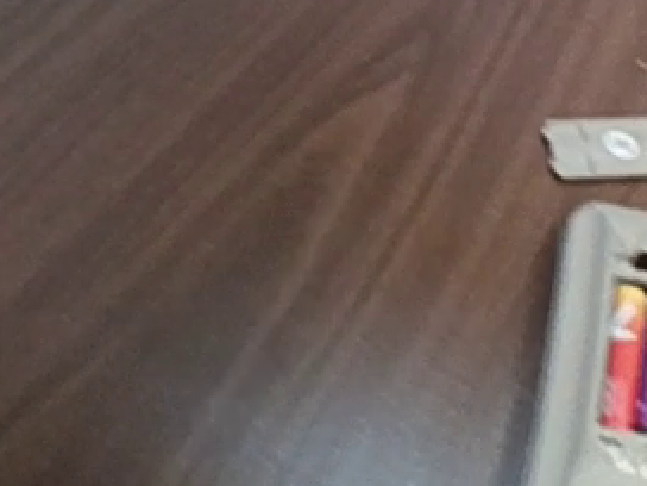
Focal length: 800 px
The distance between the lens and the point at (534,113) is 27.6 cm.
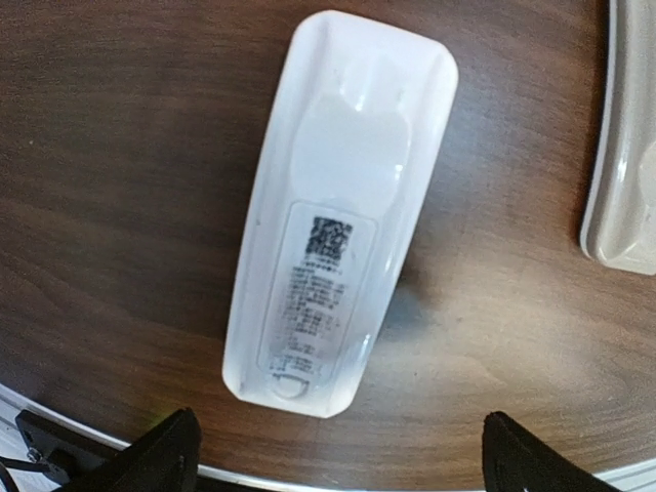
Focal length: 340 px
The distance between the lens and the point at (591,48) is 9.3 cm.
